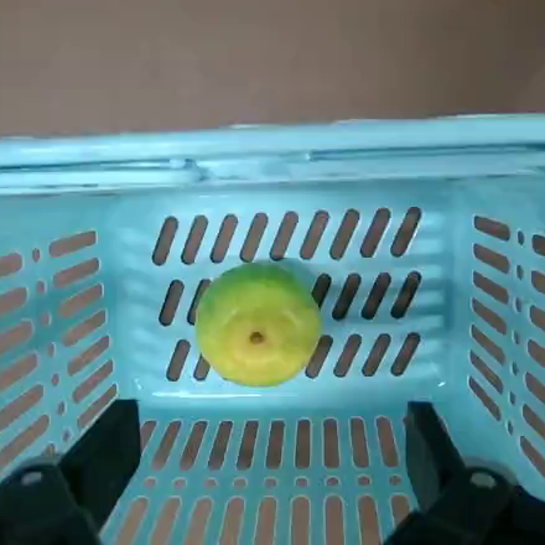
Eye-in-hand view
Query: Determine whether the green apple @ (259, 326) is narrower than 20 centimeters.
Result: yes
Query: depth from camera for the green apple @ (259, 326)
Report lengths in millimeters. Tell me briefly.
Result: Looking through the camera, the green apple @ (259, 326) is about 294 millimeters away.
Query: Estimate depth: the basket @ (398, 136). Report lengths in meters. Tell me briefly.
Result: The distance from the camera to the basket @ (398, 136) is 0.157 meters.
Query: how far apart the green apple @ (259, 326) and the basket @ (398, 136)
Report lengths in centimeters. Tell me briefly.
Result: The vector from the green apple @ (259, 326) to the basket @ (398, 136) has a length of 17.0 centimeters.
